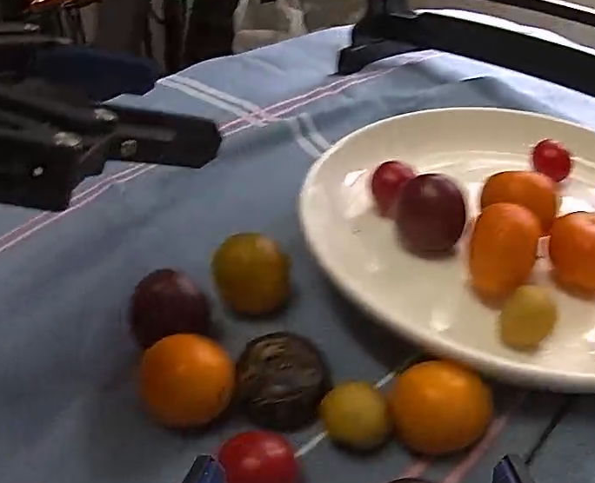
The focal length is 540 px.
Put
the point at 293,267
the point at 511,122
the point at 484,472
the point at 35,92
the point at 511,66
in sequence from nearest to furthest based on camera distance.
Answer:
the point at 35,92, the point at 484,472, the point at 293,267, the point at 511,122, the point at 511,66

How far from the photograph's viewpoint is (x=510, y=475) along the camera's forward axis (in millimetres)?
95

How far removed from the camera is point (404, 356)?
0.767 feet

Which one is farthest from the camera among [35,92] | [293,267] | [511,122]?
[511,122]

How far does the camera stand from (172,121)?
0.560ft

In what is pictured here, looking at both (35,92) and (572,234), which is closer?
(35,92)

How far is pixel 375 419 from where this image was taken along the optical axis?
18.6cm

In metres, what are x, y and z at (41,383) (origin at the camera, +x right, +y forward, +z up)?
(-0.126, 0.233, -0.063)

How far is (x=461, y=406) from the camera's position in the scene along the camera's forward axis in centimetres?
17.7

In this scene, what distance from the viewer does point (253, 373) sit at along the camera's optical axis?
0.207 metres

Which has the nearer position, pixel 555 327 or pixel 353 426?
pixel 353 426

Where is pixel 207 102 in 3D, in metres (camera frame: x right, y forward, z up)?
(-0.086, 0.494, 0.134)

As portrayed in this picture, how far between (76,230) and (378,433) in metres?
0.246

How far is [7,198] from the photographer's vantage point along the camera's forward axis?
0.127 metres

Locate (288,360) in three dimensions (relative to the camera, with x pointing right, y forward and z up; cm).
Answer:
(-0.4, 21.2, -4.8)

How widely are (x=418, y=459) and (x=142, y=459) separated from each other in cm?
11.1

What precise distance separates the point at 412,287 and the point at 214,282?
9.8 cm

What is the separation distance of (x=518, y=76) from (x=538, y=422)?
438 mm

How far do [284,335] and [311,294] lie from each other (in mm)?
49

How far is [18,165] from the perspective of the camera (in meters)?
0.124

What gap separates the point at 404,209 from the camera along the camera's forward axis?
273 millimetres

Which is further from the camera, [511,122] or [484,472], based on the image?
[511,122]

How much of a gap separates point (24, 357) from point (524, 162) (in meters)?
0.337
